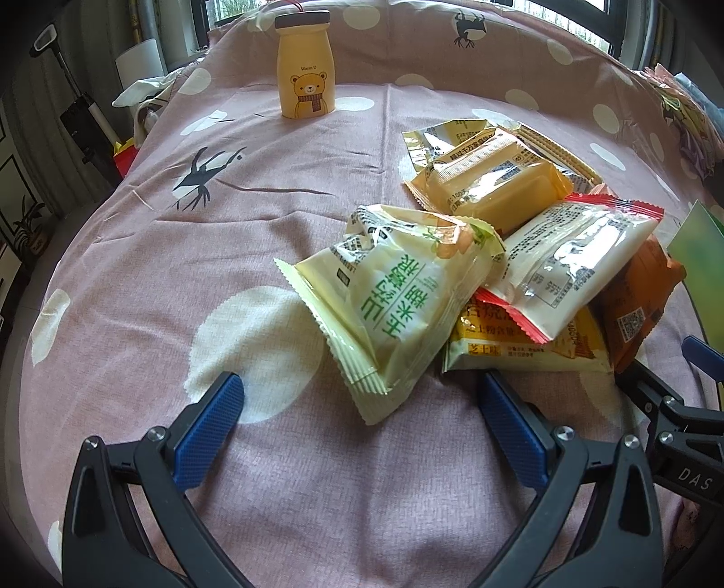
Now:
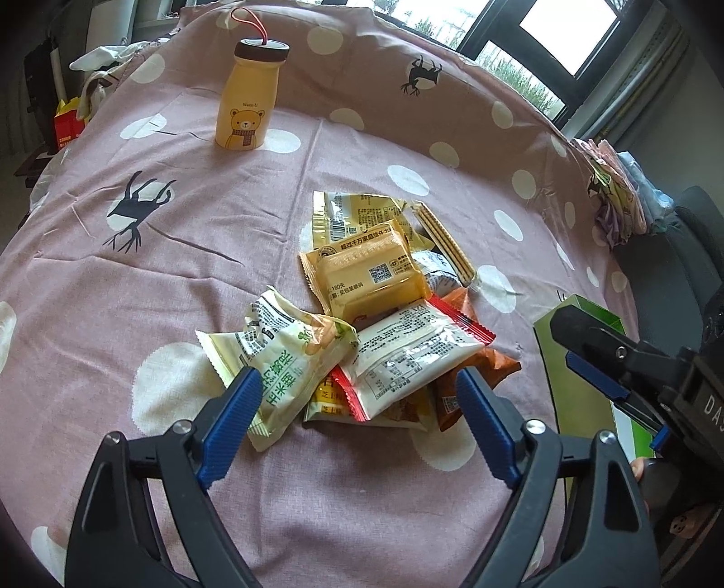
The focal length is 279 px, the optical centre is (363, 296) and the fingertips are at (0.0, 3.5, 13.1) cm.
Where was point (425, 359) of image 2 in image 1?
[600, 242]
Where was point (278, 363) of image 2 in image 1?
[399, 272]
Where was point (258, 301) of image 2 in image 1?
[361, 212]
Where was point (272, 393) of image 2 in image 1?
[392, 317]
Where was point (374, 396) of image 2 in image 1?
[550, 305]
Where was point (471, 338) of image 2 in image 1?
[639, 216]
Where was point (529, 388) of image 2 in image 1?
[682, 322]
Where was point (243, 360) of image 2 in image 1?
[343, 277]
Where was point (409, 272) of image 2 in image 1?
[540, 163]
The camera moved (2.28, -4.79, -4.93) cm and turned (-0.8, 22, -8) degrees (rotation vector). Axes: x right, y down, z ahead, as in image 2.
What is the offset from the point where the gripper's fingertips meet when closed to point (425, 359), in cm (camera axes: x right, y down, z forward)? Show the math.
In image 1: (600, 242)
Lens distortion: large, but it has little effect on this depth
With the camera's turn undone = (600, 242) rotated by (0.8, -22, 8) degrees = (460, 269)
Parallax in y = 269 - 359 = -90 px
Pixels from centre = 269 - 296 = -27 px
Depth = (focal length * move down - pixels from centre * move ahead) / parallax = (279 * (-4.79) - (-27) * (-4.93)) / (-90) = (-1336.41 - 133.11) / (-90) = -1469.52 / (-90) = 16.3 cm
Right of the camera ~ 3.8 cm
Down from the camera ~ 3.9 cm
From the fingertips = (right, down, depth) - fingertips = (3.8, 3.9, 16.3) - (0.0, 3.5, 13.1) = (3.8, 0.4, 3.2) cm
Between the fingers? no
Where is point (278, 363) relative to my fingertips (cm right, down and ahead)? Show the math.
In image 1: (399, 272)
Lens distortion: small
With the camera's turn undone = (399, 272) rotated by (0.8, -22, 8) degrees = (294, 265)
Parallax in y = 265 - 363 = -98 px
Pixels from centre = 265 - 296 = -31 px
Depth = (focal length * move down - pixels from centre * move ahead) / parallax = (279 * (-4.79) - (-31) * (-4.93)) / (-98) = (-1336.41 - 152.83) / (-98) = -1489.24 / (-98) = 15.2 cm
Right of the camera ~ -4.8 cm
Down from the camera ~ 3.9 cm
From the fingertips = (right, down, depth) - fingertips = (-4.8, 3.9, 15.2) - (0.0, 3.5, 13.1) = (-4.8, 0.4, 2.1) cm
Between the fingers? no
